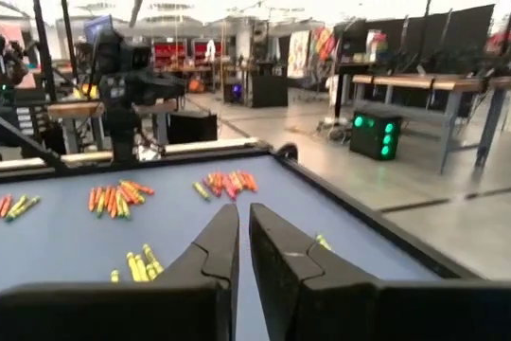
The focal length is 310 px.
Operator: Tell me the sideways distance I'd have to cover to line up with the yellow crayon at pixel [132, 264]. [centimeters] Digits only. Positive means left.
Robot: +10.9
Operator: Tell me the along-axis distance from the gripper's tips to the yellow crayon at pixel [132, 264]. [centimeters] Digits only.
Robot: 21.9
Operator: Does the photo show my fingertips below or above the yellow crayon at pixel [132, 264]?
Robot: above
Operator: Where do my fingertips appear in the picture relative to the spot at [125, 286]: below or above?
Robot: above
